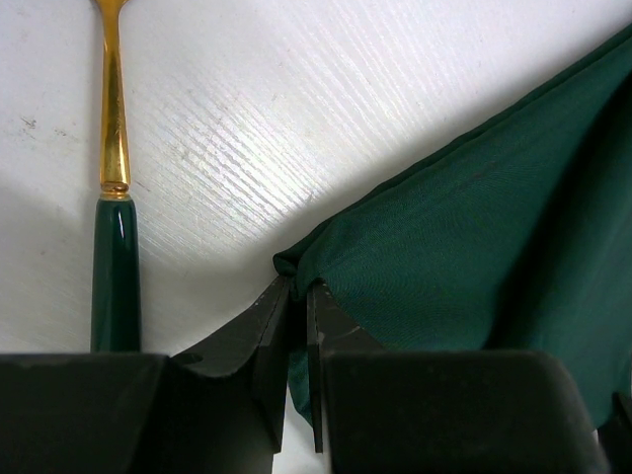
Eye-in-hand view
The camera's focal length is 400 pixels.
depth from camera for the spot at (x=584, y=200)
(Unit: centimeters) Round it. Approx. 22 centimeters.
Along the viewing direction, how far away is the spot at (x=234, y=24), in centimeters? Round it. Approx. 12 centimeters.
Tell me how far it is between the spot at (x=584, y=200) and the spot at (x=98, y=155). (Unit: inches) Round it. Approx. 9 inches.
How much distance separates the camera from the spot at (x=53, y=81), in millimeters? Approx. 104 millimeters.
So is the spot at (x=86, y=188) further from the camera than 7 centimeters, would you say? Yes.
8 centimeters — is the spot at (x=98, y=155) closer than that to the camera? No.
